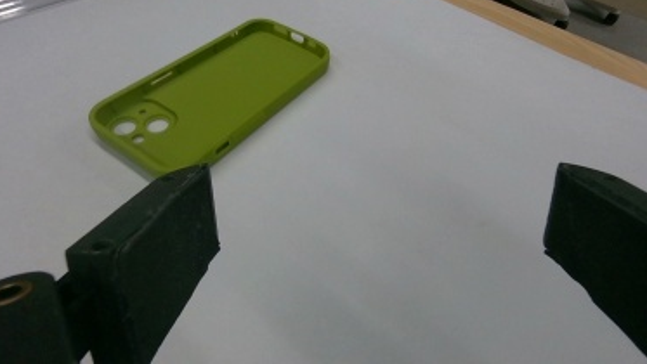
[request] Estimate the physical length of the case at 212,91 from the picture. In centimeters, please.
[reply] 15.4 centimetres
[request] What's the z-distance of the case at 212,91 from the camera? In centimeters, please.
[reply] 24.9 centimetres
